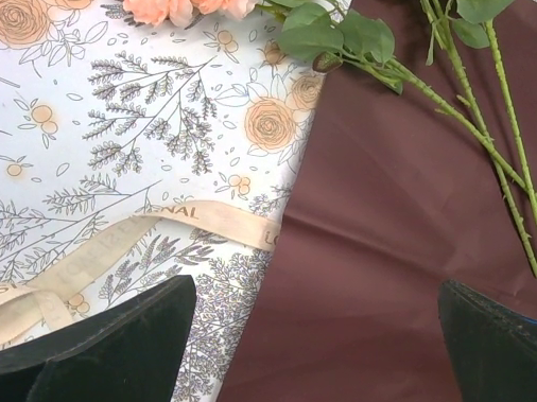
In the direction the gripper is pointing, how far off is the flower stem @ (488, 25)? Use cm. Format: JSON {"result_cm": 26.6}
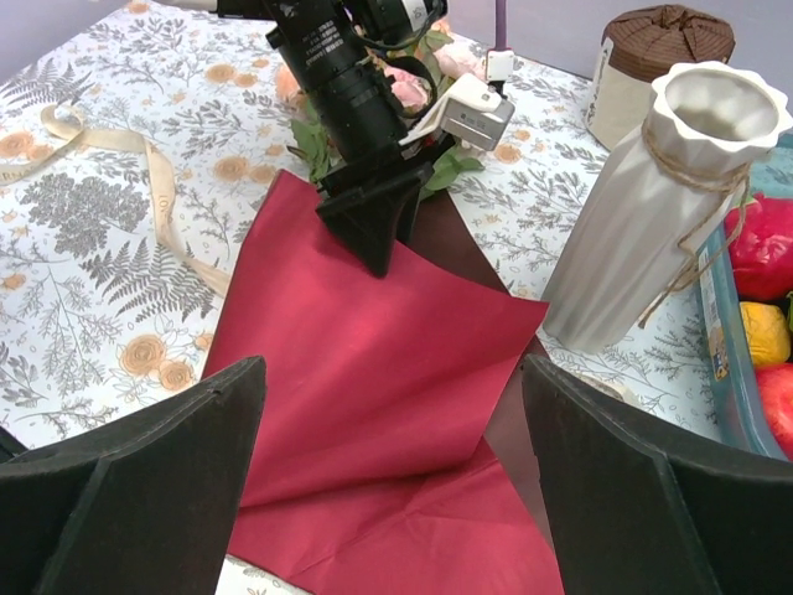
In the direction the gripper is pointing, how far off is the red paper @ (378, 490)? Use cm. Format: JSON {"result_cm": 4.8}
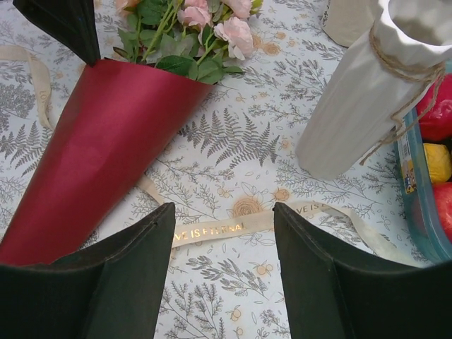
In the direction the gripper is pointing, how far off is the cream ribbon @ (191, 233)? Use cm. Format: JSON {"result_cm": 9.4}
